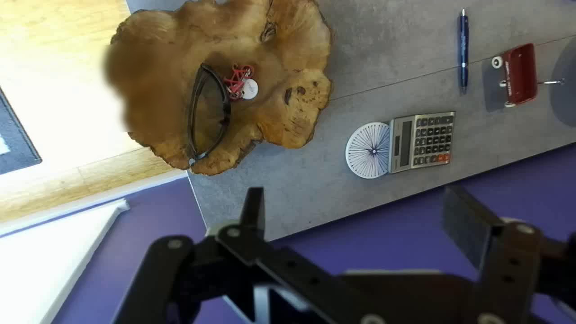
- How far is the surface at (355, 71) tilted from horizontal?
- 0 degrees.
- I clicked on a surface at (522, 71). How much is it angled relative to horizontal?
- 9 degrees.
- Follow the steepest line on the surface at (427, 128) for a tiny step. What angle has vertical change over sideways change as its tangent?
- 5 degrees.
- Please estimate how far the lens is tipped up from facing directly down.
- 20 degrees.
